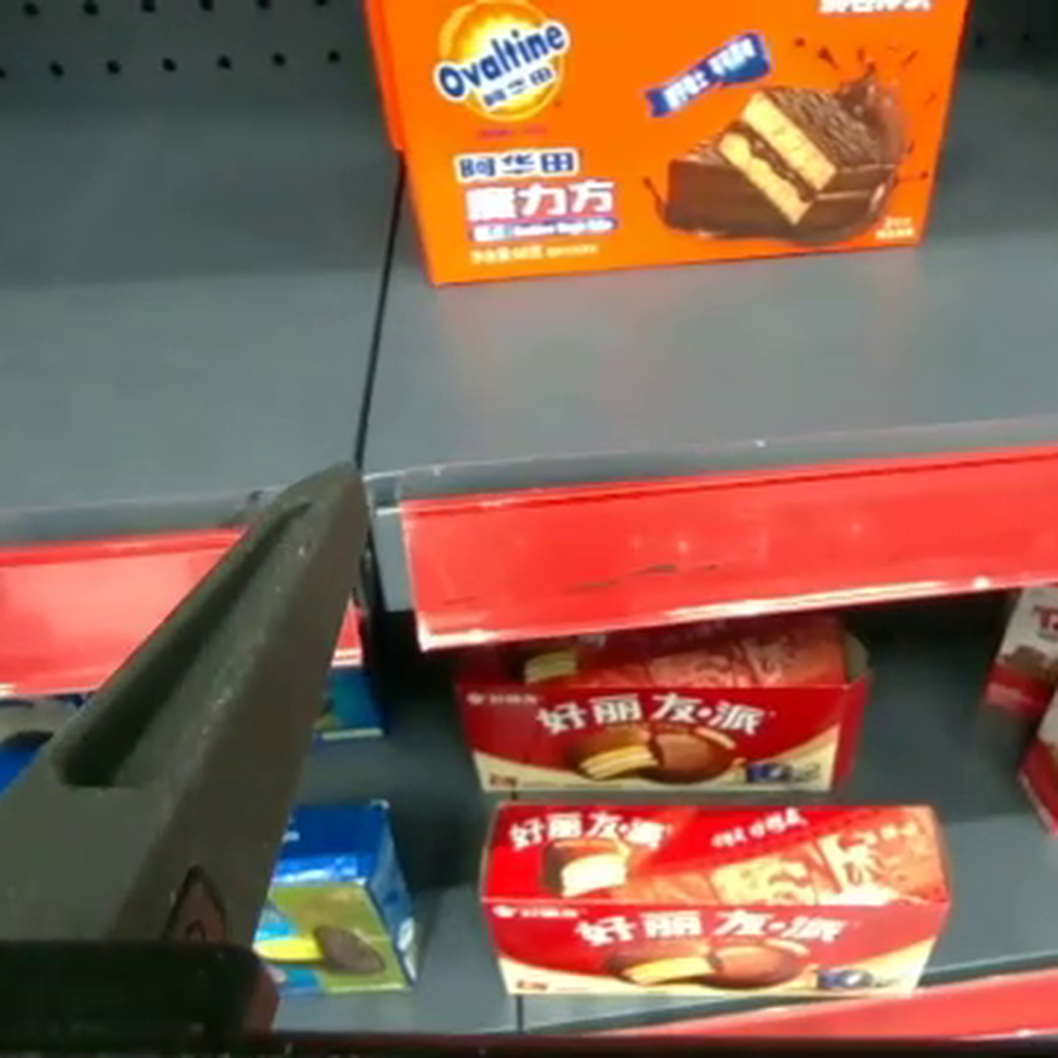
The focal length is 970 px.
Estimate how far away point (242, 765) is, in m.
0.087
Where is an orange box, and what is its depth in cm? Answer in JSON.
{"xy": [674, 124], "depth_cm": 27.8}
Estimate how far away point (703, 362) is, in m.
0.272
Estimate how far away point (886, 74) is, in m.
0.277
